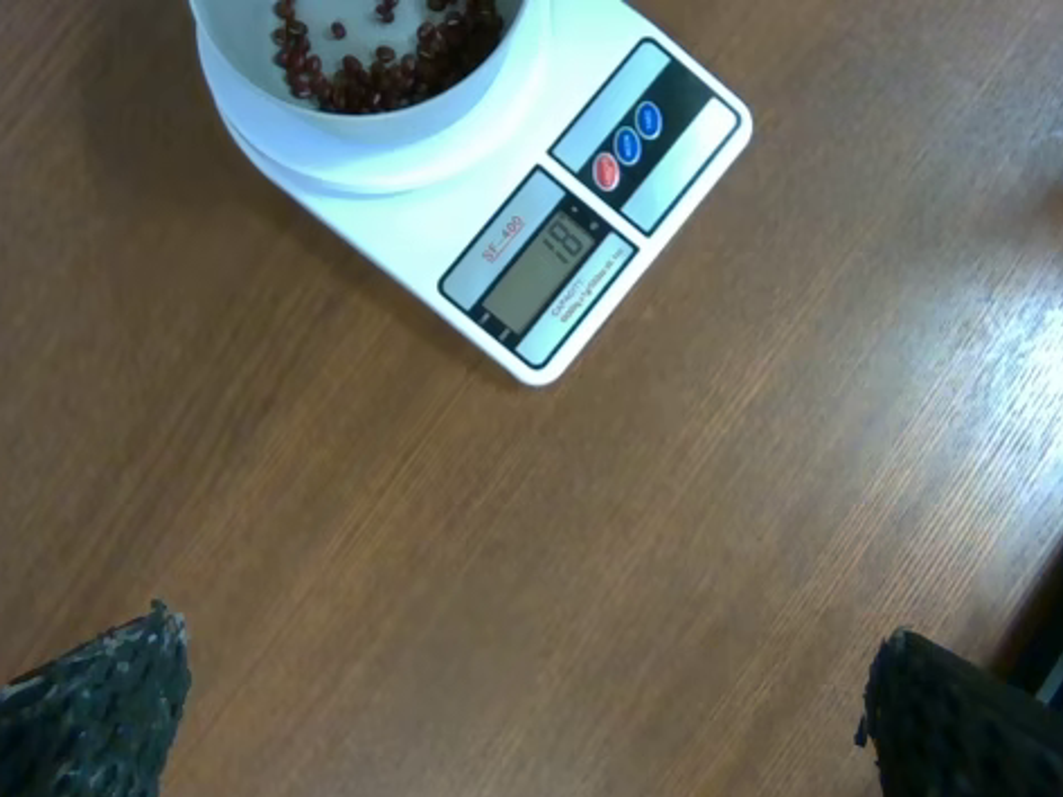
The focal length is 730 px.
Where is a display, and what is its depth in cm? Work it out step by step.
Pixel: (541, 271)
Opposite edges: (501, 319), (578, 225)
Apparent size = sqrt((578 - 501)^2 + (319 - 225)^2) = 122 px
True size: about 5.1 cm
Depth = focal length * true size / apparent size = 730 * 5.1 / 122 = 30.5 cm
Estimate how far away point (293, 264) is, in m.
0.322
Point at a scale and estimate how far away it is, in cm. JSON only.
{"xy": [516, 212], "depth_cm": 30.2}
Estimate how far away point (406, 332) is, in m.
0.319
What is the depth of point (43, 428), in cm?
31.5
